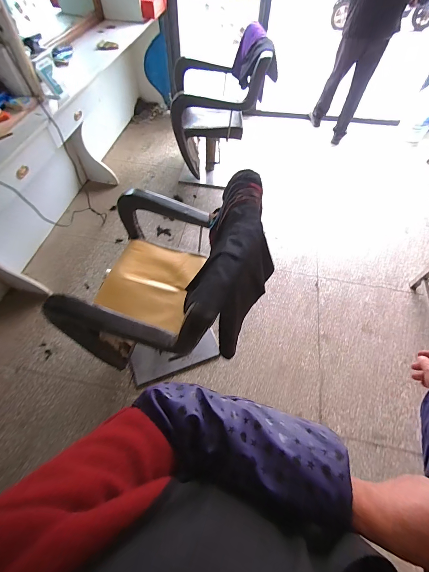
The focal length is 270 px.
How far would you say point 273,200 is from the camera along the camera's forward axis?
1.93 m

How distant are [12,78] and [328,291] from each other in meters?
1.92

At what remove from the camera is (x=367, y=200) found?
81.53 inches

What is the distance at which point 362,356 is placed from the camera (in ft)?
4.69

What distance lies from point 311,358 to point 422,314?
0.75 metres

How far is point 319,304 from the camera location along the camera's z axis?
1592 millimetres

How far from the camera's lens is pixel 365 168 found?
7.778ft

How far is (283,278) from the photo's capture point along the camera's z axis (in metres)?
1.68

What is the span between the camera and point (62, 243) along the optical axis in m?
1.69

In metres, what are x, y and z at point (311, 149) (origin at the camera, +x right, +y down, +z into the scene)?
(0.902, -1.265, 2.485)

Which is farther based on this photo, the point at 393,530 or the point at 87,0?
the point at 87,0

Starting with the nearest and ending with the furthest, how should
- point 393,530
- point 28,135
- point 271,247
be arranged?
point 393,530
point 28,135
point 271,247

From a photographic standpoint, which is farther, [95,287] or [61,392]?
[95,287]

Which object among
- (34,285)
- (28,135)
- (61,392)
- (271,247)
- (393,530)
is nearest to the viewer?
(393,530)

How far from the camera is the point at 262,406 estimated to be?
31.9 centimetres

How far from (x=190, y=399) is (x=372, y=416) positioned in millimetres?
1362

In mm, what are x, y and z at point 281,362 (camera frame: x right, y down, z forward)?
(351, 402, 1403)

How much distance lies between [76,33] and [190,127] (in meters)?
0.90

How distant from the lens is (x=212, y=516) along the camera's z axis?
221 mm

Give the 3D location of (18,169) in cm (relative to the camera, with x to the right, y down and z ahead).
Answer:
(-83.1, -49.4, 113.2)

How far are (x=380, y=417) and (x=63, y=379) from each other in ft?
5.15

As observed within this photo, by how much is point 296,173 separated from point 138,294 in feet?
5.93

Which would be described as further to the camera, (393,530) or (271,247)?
(271,247)
